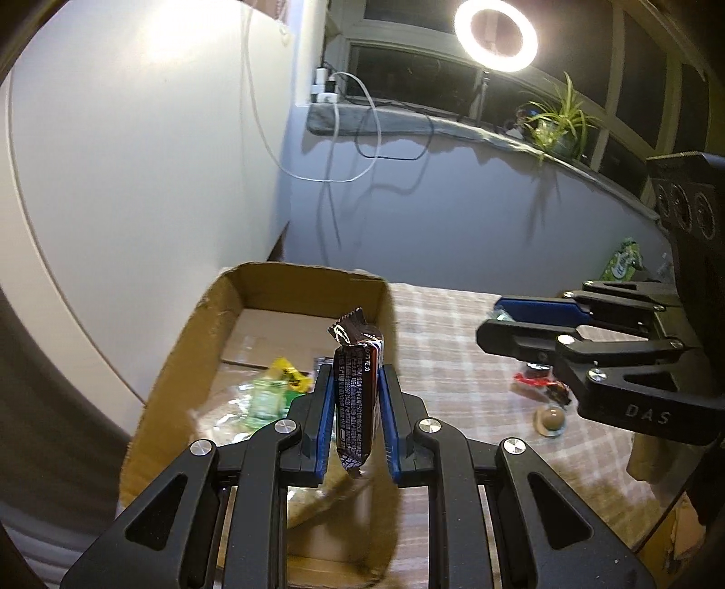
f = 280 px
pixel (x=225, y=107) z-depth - 27.9 centimetres
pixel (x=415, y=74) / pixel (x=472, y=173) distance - 86.0 centimetres
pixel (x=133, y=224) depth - 18.1 centimetres
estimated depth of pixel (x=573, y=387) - 8.2 centimetres
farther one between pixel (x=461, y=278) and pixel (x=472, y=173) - pixel (x=461, y=278)
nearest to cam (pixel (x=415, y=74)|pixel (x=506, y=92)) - pixel (x=506, y=92)
